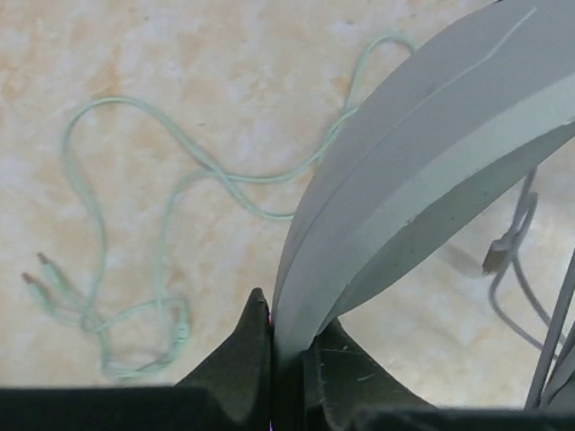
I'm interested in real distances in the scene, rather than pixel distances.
need distance the point at <201, 104> to the point at <13, 183>
Answer: 0.181 m
Give the depth of the point at <183, 40> relative to the camera.
Answer: 0.471 m
What is the depth separation between the point at <381, 147> and the point at <201, 104>, the farther of the two?
Answer: 0.371 m
